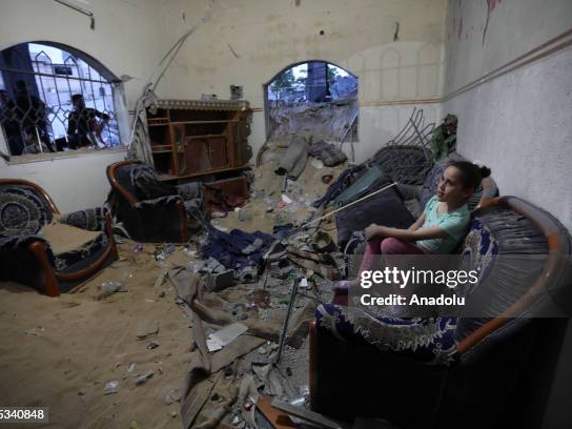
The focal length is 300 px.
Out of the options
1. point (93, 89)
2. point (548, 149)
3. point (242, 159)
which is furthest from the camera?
point (242, 159)

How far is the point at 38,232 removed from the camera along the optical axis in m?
2.88

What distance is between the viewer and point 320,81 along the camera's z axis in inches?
304

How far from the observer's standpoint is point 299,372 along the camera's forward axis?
1.73m

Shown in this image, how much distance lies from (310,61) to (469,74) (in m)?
2.97

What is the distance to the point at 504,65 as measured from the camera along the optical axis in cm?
181

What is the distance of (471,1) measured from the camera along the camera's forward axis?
9.07ft

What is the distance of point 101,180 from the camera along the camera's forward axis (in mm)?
4151

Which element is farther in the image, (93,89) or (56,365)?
(93,89)

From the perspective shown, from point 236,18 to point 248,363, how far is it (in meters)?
5.57

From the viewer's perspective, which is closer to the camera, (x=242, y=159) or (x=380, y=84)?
(x=380, y=84)

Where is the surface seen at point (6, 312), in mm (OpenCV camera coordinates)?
(-2007, 708, 2213)

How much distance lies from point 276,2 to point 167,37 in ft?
6.34

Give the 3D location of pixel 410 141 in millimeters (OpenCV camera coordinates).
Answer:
(2005, -1172, 4842)

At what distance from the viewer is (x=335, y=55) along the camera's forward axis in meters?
4.93

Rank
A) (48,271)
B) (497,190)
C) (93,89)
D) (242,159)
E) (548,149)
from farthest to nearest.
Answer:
(242,159) → (93,89) → (48,271) → (497,190) → (548,149)

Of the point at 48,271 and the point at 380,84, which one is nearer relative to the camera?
the point at 48,271

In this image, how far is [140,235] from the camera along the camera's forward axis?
364cm

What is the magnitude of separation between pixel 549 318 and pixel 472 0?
3.03m

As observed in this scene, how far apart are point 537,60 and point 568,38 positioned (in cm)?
27

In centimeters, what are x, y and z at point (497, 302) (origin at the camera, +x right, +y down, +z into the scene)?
(68, 28, 96)

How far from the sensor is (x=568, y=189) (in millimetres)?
1056

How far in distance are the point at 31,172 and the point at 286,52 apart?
13.4 ft
